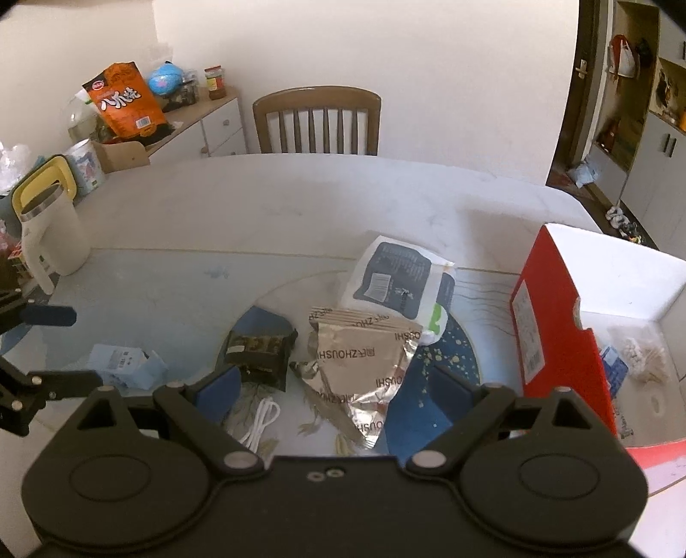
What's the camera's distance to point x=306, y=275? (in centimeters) Along the camera's viewing axis, point x=306, y=275 is 34.4 cm out.
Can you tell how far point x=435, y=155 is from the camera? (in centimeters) From the viewpoint of this photo, point x=435, y=155 is 108.5 cm away.
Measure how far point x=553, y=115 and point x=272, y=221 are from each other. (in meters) From point x=553, y=115 to point x=272, y=221 it is 1.203 m.
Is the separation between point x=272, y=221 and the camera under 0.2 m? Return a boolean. False
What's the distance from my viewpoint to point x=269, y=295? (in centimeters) The camera sees point x=269, y=295 at a depth of 32.6 cm.
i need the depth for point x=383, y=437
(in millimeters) Point x=383, y=437 appears at a camera distance of 229 mm.
